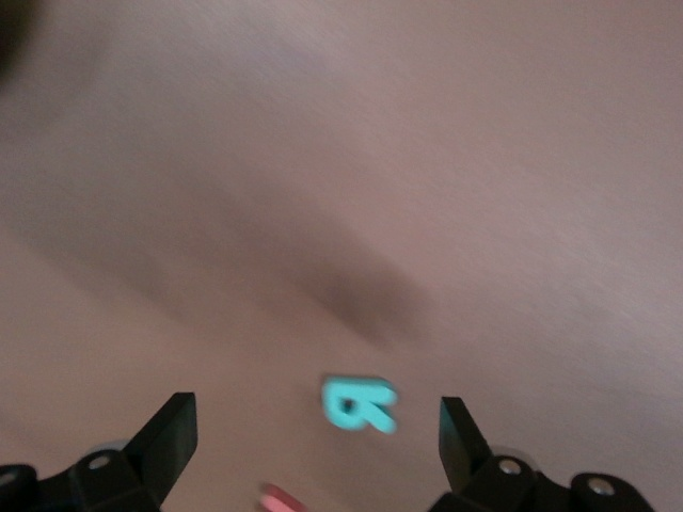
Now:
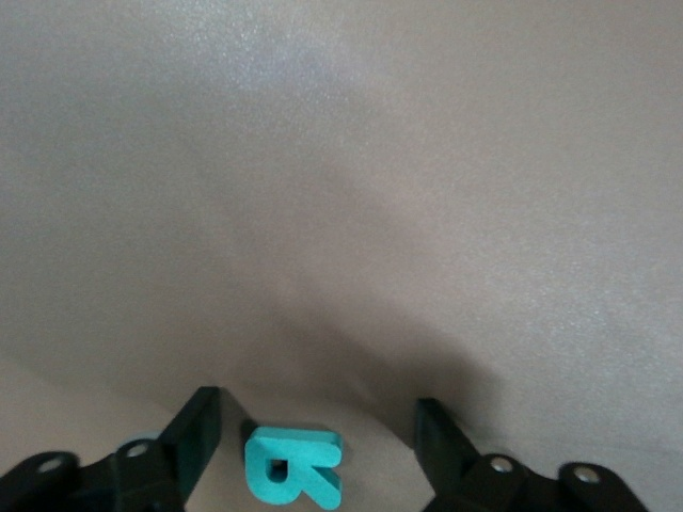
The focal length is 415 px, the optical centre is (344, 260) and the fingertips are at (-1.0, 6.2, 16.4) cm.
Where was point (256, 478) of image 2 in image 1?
[331, 410]
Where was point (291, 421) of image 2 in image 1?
[355, 373]
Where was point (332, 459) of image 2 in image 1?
[387, 399]
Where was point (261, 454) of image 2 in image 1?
[334, 395]
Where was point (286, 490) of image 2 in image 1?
[354, 419]
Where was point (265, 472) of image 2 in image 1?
[337, 406]
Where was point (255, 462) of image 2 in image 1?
[330, 400]
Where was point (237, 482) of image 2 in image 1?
[316, 414]
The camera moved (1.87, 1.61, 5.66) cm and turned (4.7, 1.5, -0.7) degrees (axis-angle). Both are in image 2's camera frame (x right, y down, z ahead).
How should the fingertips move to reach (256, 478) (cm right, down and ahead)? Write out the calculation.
In image 1: (331, 410)
Lens distortion: small
With the camera's turn undone = (331, 410) rotated by (-4.7, -1.5, 0.7) degrees = (317, 450)
Shift in x = 317 - 256 = 61 px
Pixels from centre = 317 - 344 = -27 px
Depth = (focal length * move right - pixels from centre * move ahead) / shift = (415 * 1.87 - (-27) * 5.66) / 61 = (776.05 - (-152.82)) / 61 = 928.87 / 61 = 15.2 cm
Right of the camera = (x - centre x) * depth / focal length = (256 - 344) * 15.2 / 415 = -3.2 cm
Down from the camera = (y - centre y) * depth / focal length = (478 - 260) * 15.2 / 415 = 8.0 cm
From the fingertips = (right, down, depth) - fingertips = (-3.2, 8.0, 15.2) - (-1.0, 6.2, 16.4) = (-2.2, 1.8, -1.2) cm
Would closing now pinch that exact spot? maybe
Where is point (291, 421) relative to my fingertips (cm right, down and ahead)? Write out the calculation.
In image 1: (355, 373)
Lens distortion: small
With the camera's turn undone = (355, 373) rotated by (-4.7, -1.5, 0.7) degrees = (343, 411)
Shift in x = 343 - 291 = 52 px
Pixels from centre = 343 - 344 = -1 px
Depth = (focal length * move right - pixels from centre * move ahead) / shift = (415 * 1.87 - (-1) * 5.66) / 52 = (776.05 - (-5.66)) / 52 = 781.71 / 52 = 15.0 cm
Right of the camera = (x - centre x) * depth / focal length = (291 - 344) * 15.0 / 415 = -1.9 cm
Down from the camera = (y - centre y) * depth / focal length = (421 - 260) * 15.0 / 415 = 5.8 cm
From the fingertips = (right, down, depth) - fingertips = (-1.9, 5.8, 15.0) - (-1.0, 6.2, 16.4) = (-0.9, -0.4, -1.4) cm
Would closing now pinch that exact spot? yes
